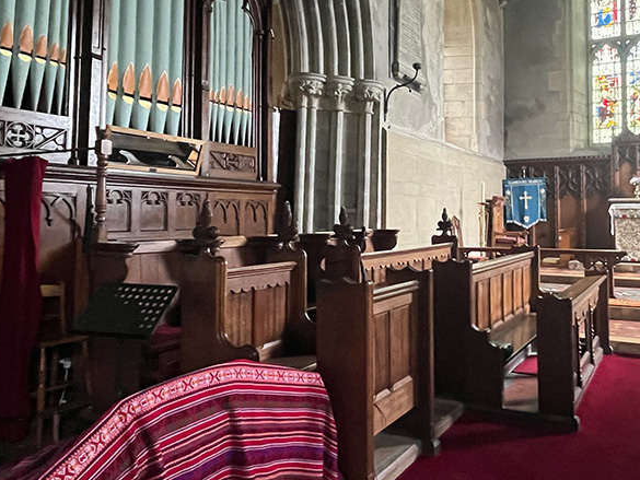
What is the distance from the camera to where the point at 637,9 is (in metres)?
9.33

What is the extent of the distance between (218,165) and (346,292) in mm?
3339

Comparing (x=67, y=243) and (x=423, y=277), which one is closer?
(x=423, y=277)

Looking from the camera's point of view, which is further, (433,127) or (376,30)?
(433,127)

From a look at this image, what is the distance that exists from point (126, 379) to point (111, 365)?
89 mm

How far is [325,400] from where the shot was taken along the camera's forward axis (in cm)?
245

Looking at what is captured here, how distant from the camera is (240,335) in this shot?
3.09 m

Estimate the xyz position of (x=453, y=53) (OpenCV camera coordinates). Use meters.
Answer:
(2.27, -3.17, 9.34)

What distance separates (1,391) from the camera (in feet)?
11.8

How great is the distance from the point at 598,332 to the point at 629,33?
728cm

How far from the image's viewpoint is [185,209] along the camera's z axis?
5.02 meters

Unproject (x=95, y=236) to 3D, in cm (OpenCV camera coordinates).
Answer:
(-137, -5, 403)

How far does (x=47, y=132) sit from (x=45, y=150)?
0.46 feet

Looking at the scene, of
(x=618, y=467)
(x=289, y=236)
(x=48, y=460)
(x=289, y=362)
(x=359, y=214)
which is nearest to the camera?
(x=48, y=460)

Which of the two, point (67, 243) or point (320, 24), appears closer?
point (67, 243)

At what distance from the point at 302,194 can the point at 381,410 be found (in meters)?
3.56

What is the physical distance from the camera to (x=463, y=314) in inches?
139

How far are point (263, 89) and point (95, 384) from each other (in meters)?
4.40

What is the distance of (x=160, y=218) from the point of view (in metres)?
4.83

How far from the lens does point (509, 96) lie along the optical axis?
10.3 m

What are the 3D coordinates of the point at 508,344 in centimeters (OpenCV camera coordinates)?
(119, 65, 357)

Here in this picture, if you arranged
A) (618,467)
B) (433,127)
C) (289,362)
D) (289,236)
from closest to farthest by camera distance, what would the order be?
(618,467) < (289,362) < (289,236) < (433,127)

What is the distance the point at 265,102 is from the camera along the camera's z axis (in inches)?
241
